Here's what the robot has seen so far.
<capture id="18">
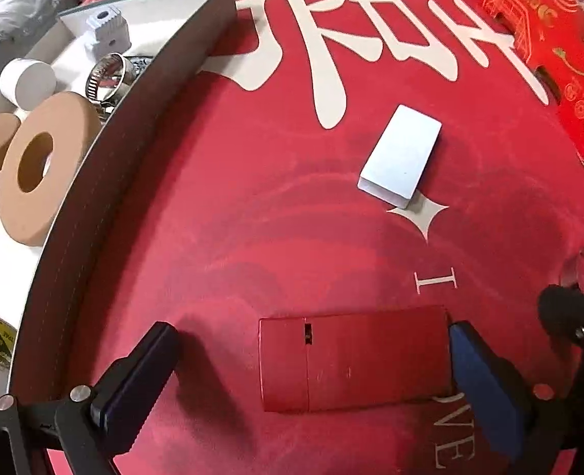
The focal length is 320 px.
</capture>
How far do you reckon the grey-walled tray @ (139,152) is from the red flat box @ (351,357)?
0.134 m
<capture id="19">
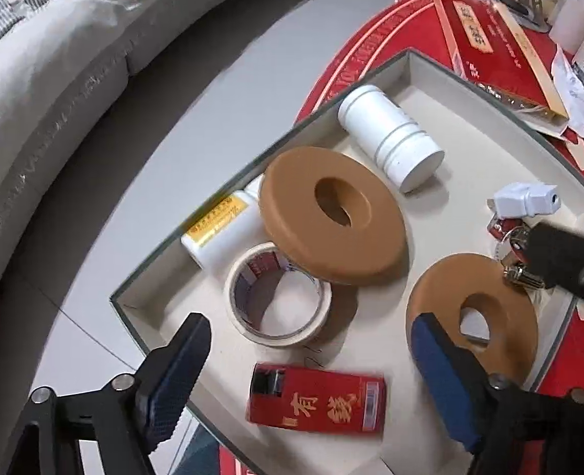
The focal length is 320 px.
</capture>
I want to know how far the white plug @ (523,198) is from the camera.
0.150 m
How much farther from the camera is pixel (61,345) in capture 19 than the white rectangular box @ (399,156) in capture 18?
0.465 m
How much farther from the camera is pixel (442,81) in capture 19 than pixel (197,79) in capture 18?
0.050 m
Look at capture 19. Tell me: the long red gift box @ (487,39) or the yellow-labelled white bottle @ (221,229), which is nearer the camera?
the yellow-labelled white bottle
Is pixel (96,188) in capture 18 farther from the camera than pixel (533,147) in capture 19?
no
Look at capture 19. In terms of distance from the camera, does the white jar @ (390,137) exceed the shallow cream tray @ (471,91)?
no
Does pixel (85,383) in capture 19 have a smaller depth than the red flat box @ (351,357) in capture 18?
no
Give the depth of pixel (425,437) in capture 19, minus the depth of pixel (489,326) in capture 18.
0.033 m
